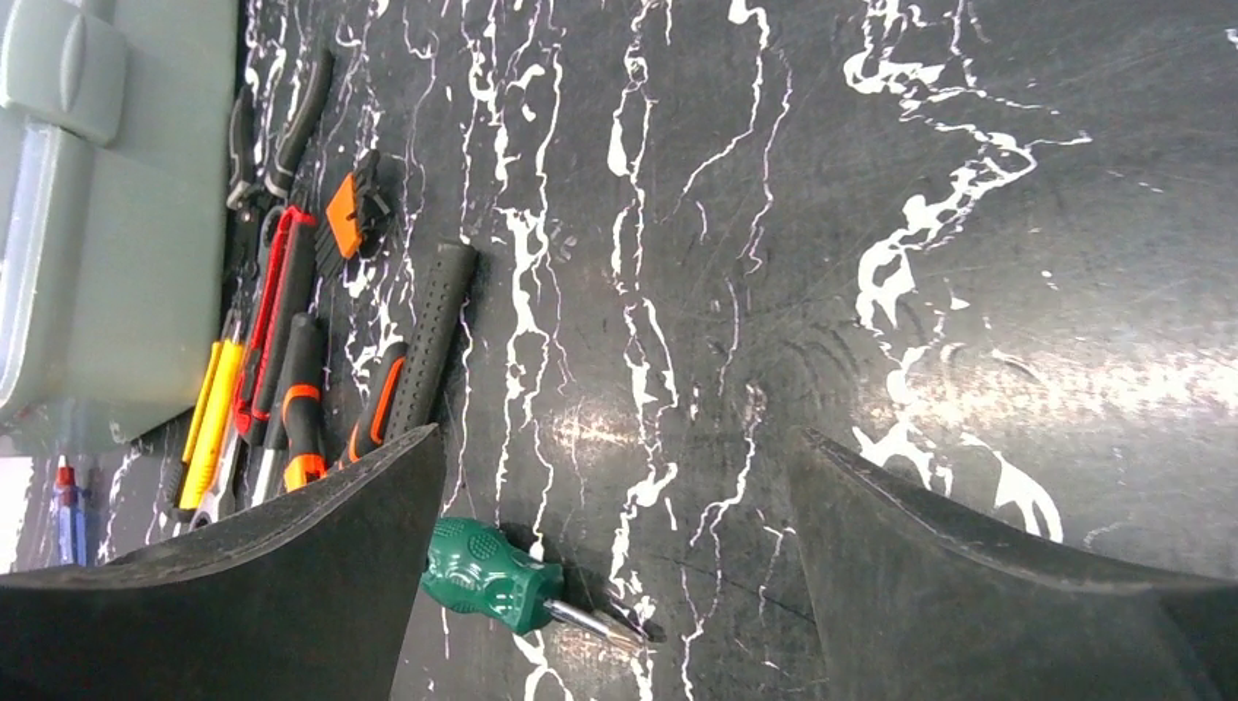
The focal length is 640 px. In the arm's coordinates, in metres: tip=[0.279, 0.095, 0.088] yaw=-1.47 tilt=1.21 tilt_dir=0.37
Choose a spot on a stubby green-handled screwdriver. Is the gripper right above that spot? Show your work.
Stubby green-handled screwdriver: pixel (483, 577)
Spot straight below the gripper: (731, 456)
Offset right in the image ≈ -0.089 m
Offset up in the image ≈ -0.040 m
Image right, in the arm's axes = (cos(yaw), sin(yaw)) = (cos(-1.47), sin(-1.47)) = (0.101, -0.995)
Image up, in the arm's axes = (-sin(yaw), cos(yaw)) = (0.995, 0.101)
Move = offset right × image right + offset up × image up = -0.089 × (0.101, -0.995) + (-0.040) × (0.995, 0.101) = (-0.049, 0.085) m
Target = tip + move = (0.279, 0.095) + (-0.049, 0.085) = (0.230, 0.180) m
Length of the move = √((-0.049)² + 0.085²) = 0.098 m
Lined up (within 0.02 m)? 0.098 ≥ 0.02, so no
